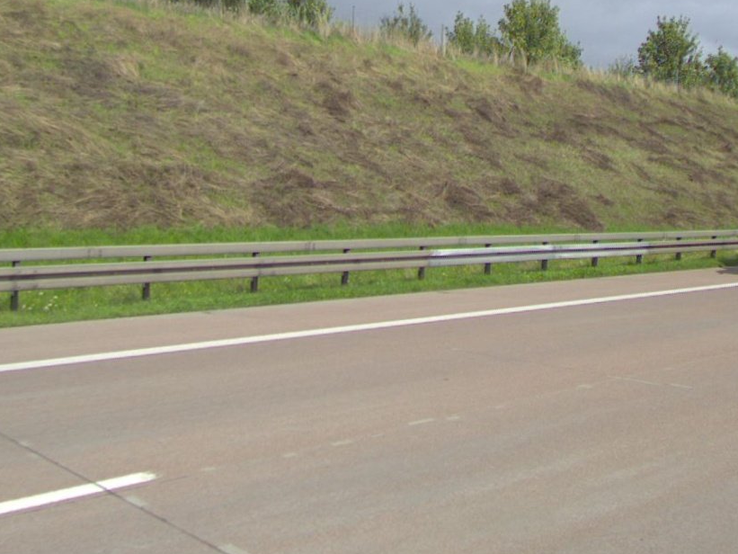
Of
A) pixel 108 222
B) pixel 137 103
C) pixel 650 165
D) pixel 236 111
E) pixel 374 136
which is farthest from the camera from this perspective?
pixel 650 165

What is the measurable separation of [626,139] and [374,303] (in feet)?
90.3

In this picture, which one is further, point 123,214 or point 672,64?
point 672,64

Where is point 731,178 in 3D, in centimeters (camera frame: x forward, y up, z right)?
(3994, 423, 1610)

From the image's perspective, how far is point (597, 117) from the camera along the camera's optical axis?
128 feet

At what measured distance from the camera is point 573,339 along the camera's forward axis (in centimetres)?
1030

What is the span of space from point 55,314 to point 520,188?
62.9ft

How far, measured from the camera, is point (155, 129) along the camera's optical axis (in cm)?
2144

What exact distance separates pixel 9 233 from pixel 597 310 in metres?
10.2

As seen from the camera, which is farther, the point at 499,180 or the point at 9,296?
the point at 499,180

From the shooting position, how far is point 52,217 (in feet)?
55.8

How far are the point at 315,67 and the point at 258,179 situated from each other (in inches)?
319

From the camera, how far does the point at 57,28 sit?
24012 millimetres

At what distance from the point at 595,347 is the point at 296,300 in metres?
5.89

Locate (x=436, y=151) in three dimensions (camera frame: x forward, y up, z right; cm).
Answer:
(2823, 385, 213)

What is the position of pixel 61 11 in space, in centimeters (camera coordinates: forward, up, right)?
(2505, 738, -889)

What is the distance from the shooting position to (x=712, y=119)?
48.6 m

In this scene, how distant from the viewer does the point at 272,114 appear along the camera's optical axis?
987 inches

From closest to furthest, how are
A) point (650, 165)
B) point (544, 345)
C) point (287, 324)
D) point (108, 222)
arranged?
point (544, 345) → point (287, 324) → point (108, 222) → point (650, 165)

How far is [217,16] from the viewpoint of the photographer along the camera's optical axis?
2990cm

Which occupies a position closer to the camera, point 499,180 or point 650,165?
point 499,180

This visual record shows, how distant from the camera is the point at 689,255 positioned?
23.9 meters

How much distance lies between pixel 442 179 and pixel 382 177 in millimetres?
2452
